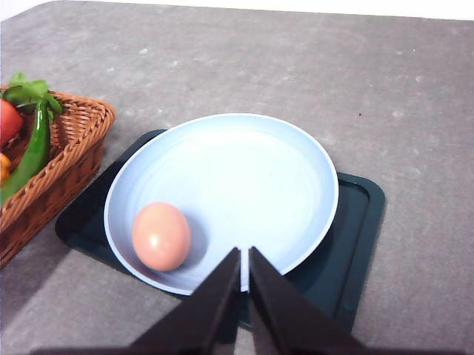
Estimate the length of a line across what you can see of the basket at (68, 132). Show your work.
Actual size ≈ 15.0 cm
Opposite edges: (26, 243), (88, 98)
Size in pixels = √((88 - 26)² + (243 - 98)²) = 158 px
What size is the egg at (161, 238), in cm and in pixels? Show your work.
Actual size ≈ 5.2 cm
Opposite edges: (161, 202), (161, 271)
Size in pixels = 271 - 202 = 69 px
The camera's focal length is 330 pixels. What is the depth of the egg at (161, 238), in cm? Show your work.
Distance = focal length · actual size / size in pixels = 330 · 5.2 / 69 = 24.9 cm
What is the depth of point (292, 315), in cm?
7.7
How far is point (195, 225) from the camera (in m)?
0.292
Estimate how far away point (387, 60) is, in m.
0.458
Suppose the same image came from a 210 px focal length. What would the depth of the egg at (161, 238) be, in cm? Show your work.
Distance = focal length · actual size / size in pixels = 210 · 5.2 / 69 = 15.8 cm
